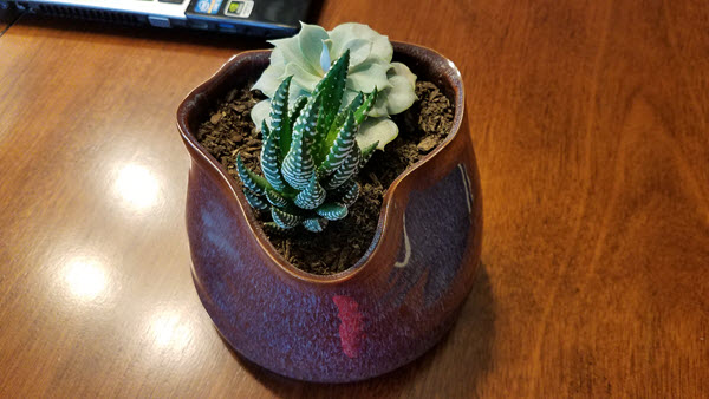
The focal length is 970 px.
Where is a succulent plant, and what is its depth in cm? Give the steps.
Position in the image: (310, 154)
Edge pixels: (281, 227), (348, 50)
Span in the image = √((348 − 281)² + (227 − 50)²) = 189 px
Actual span ≈ 7.5 cm
Depth = focal length × actual span / span in the image = 970 × 7.5 / 189 = 38.5 cm
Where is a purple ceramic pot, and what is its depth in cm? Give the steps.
Position in the image: (357, 295)
Edge pixels: (194, 269), (480, 236)
Span in the image = √((480 − 194)² + (269 − 236)²) = 288 px
Actual span ≈ 11.9 cm
Depth = focal length × actual span / span in the image = 970 × 11.9 / 288 = 40.1 cm
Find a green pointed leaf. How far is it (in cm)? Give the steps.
Position in the image: (331, 95)
Edge pixels: (318, 142), (345, 51)
Span in the image = √((345 − 318)² + (142 − 51)²) = 95 px
Actual span ≈ 3.8 cm
Depth = focal length × actual span / span in the image = 970 × 3.8 / 95 = 38.8 cm
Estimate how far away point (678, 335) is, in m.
0.471
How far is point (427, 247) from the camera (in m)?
0.402
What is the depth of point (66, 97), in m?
0.574
